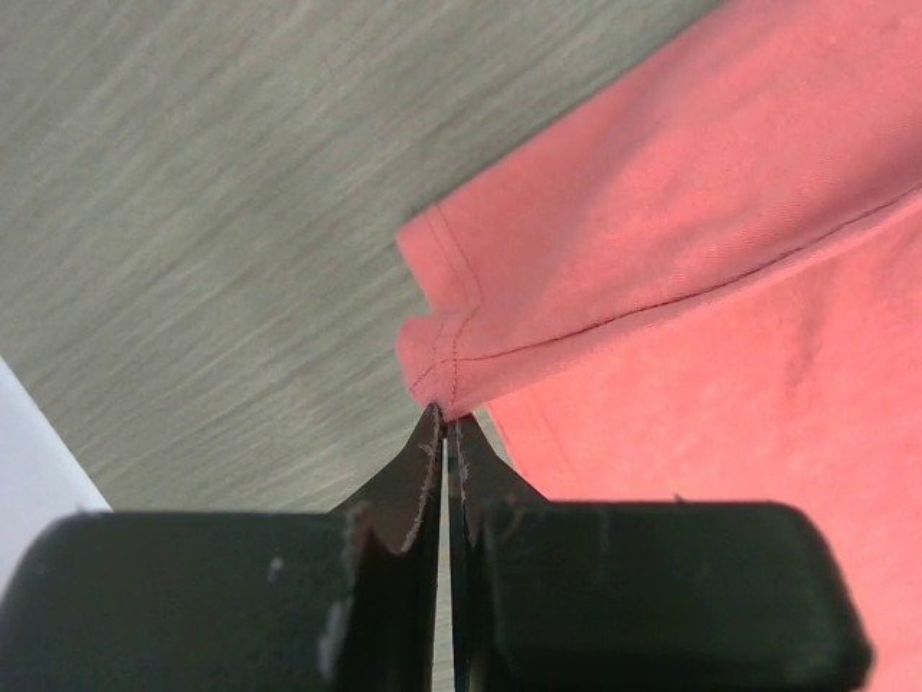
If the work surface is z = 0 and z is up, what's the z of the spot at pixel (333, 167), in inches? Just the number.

0.0

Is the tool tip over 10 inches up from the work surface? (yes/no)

no

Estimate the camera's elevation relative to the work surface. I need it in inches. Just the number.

9.5

